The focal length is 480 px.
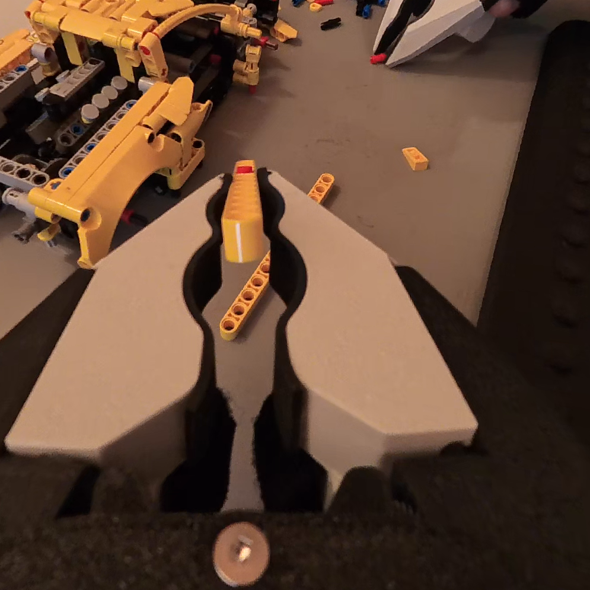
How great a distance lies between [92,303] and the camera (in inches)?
3.32

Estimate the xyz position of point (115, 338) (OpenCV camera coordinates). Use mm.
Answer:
(-30, 7, 79)

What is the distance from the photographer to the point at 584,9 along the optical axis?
1.228ft

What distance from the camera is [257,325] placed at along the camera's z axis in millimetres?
208

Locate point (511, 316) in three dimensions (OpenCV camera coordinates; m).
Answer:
(0.086, 0.007, 0.205)

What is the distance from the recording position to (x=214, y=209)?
112 millimetres

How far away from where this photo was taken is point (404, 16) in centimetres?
29.6

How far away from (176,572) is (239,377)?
0.473 ft

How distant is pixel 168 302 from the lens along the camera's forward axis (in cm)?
8.6

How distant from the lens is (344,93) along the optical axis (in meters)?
0.293

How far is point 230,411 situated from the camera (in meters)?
0.188

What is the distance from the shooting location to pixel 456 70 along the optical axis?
0.316 meters

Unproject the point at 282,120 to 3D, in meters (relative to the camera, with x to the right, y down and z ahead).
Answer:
(-0.009, -0.106, 0.274)
